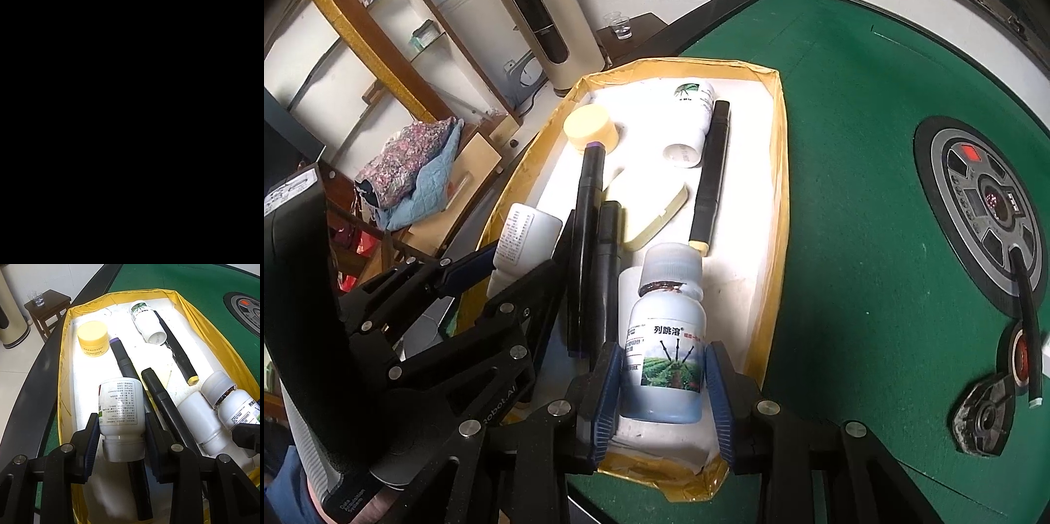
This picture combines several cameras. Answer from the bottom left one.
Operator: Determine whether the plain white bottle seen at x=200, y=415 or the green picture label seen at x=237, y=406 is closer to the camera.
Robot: Going with the green picture label.
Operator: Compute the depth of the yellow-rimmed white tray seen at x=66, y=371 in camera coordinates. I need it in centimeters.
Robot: It's roughly 16.4 centimeters from the lens.
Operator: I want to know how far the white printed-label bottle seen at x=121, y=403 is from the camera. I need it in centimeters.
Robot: It's about 9.9 centimeters away.
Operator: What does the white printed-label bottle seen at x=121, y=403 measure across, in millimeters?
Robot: roughly 30 millimeters
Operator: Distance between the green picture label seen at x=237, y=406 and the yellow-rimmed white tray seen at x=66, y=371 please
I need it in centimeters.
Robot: 15.9 centimeters
